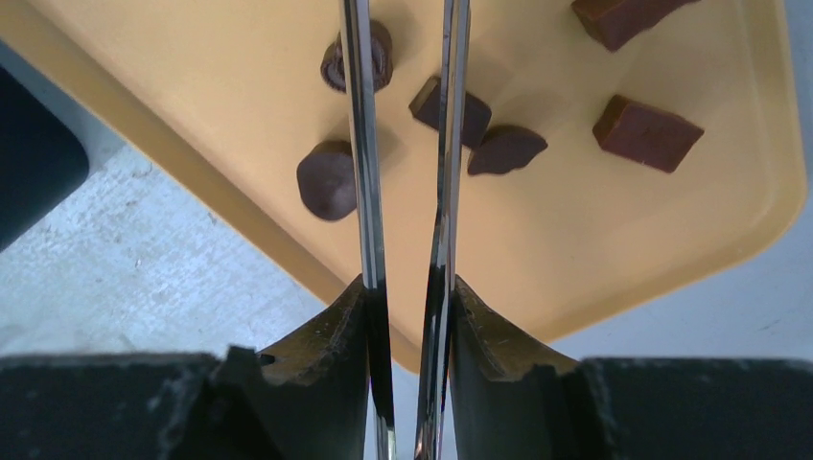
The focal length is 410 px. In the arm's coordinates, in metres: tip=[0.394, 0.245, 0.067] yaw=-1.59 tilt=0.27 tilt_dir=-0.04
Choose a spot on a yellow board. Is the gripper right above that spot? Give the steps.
Yellow board: at (591, 230)
Spot straight below the gripper: (408, 200)
Gap right in the picture ~ 0.092 m
Gap up in the picture ~ -0.021 m
Picture right, in the arm's axes = (cos(yaw), sin(yaw)) = (cos(-1.59), sin(-1.59)) = (-0.019, -1.000)
Picture up, in the arm's axes = (-sin(yaw), cos(yaw)) = (1.000, -0.019)
Move = gap right * picture right + gap up * picture up = 0.092 * (-0.019, -1.000) + (-0.021) * (1.000, -0.019) = (-0.023, -0.092) m
New position = tip + move = (0.394, 0.245) + (-0.023, -0.092) = (0.371, 0.153) m
Length of the move = sqrt((-0.023)**2 + (-0.092)**2) = 0.095 m
Lined up (within 0.02 m)? 0.095 >= 0.02, so no
